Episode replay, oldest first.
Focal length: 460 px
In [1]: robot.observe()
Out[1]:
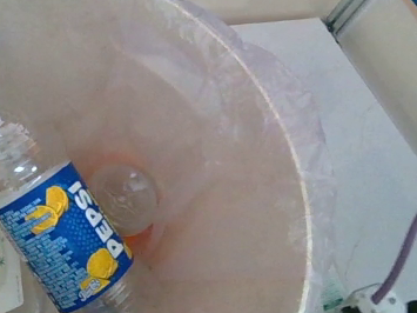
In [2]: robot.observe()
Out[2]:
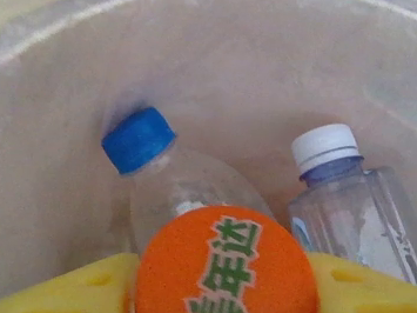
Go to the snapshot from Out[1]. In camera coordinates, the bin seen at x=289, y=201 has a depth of twenty-four centimetres.
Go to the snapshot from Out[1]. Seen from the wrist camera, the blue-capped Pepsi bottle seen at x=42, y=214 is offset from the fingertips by ten centimetres left.
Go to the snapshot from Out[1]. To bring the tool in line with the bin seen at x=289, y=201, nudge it right.
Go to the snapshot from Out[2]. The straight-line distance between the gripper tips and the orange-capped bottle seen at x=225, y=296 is two centimetres.
